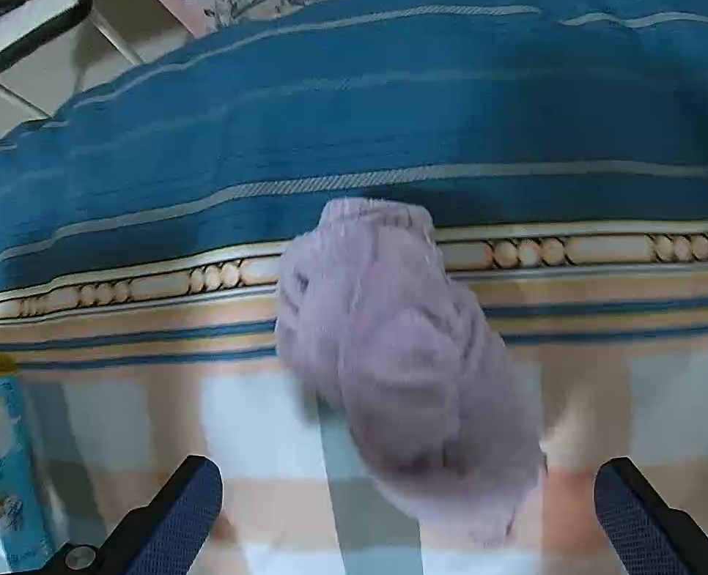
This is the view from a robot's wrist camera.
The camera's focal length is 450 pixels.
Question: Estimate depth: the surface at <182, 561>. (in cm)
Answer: ~8.2 centimetres

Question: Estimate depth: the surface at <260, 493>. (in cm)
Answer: ~14.6 centimetres

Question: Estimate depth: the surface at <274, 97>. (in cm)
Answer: ~14.7 centimetres

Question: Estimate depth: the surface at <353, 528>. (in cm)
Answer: ~14.0 centimetres

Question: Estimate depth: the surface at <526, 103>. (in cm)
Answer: ~13.2 centimetres

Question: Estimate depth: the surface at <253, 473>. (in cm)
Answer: ~14.6 centimetres

